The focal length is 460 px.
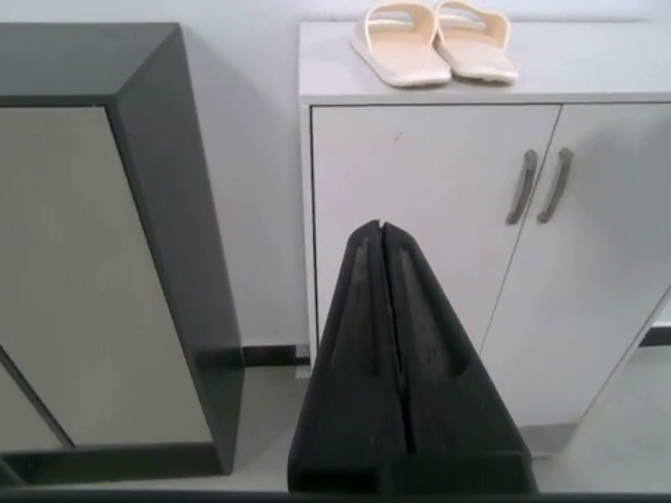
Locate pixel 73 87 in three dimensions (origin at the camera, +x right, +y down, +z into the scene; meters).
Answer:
(-0.256, -0.160, 0.443)

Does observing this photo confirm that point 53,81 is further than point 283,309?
No

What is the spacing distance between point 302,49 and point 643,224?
50.6 centimetres

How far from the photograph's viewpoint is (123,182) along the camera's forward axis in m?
0.484

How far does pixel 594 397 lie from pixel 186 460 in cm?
83.6

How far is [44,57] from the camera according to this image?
20.35 inches

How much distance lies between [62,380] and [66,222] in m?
0.320

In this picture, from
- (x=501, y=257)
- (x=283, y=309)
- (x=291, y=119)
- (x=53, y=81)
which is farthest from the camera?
(x=283, y=309)

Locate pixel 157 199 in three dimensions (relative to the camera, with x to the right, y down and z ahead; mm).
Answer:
(-213, -62, 543)

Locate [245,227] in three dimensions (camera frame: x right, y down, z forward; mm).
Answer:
(-182, -48, 914)

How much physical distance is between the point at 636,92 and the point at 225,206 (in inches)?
26.58

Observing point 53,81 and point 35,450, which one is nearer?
point 53,81

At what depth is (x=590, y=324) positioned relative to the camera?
28.42 inches

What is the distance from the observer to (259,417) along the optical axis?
1.061 metres

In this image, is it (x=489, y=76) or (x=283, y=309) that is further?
(x=283, y=309)

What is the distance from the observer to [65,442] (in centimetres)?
81.3

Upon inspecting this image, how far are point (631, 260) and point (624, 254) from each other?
21 mm

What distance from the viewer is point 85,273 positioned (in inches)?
22.15

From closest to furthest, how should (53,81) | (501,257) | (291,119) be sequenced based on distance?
(53,81), (501,257), (291,119)

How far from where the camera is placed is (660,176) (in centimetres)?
54.9

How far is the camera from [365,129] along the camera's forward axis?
1.550 ft

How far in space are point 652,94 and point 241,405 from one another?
0.991 m

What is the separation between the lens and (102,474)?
92.3 cm
